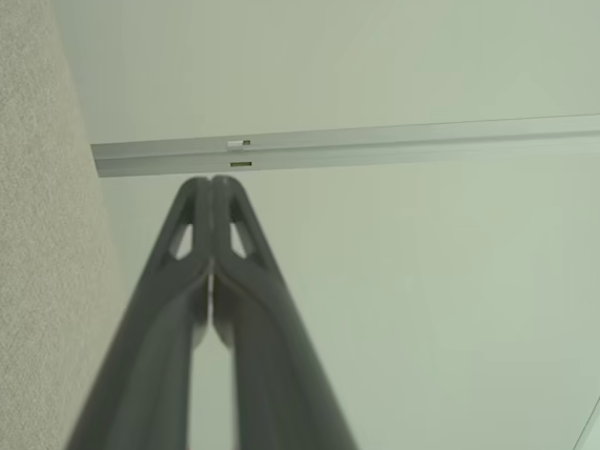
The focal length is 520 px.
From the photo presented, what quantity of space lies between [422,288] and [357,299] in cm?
11.1

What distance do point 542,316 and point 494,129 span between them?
405 mm

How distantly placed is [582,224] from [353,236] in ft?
1.131

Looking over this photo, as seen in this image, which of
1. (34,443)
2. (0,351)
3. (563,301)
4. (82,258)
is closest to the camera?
(0,351)

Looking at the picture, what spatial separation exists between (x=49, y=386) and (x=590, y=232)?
0.848m

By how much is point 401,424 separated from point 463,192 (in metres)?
0.584

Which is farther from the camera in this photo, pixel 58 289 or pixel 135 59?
pixel 135 59

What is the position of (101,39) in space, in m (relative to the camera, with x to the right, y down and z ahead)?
(-0.271, -0.257, 0.654)

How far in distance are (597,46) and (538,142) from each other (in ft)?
0.470

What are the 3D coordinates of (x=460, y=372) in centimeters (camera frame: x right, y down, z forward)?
(30.1, 28.0, 110.4)

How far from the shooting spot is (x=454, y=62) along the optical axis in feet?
2.363

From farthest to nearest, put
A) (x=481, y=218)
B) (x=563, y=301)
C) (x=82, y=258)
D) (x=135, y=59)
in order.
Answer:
(x=563, y=301)
(x=481, y=218)
(x=135, y=59)
(x=82, y=258)

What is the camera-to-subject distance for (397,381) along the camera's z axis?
3.645 ft

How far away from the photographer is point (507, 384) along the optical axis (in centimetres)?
112.7

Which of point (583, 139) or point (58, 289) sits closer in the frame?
point (58, 289)

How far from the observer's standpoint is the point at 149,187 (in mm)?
818

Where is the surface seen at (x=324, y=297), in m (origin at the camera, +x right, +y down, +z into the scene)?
(0.040, 0.128, 0.978)

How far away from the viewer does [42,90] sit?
12.01 inches

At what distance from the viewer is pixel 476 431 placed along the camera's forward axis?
121.6cm

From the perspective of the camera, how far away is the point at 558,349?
107.0cm

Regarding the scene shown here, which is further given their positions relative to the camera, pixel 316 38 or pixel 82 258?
pixel 316 38

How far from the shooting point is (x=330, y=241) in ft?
2.950

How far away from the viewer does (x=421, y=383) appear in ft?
3.674
